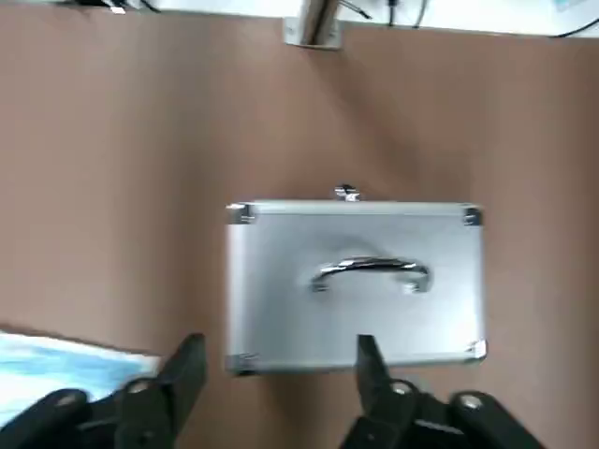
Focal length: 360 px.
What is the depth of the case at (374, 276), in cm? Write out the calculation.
Real size ≈ 24.2 cm
Edge pixels: (227, 285), (482, 270)
Size in pixels = √((482 − 227)² + (285 − 270)²) = 255 px
Distance = focal length × real size ÷ size in pixels = 360 × 24.2 ÷ 255 = 34.2 cm
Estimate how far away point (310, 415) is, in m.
0.478
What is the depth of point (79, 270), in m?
0.445
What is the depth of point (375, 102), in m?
0.512
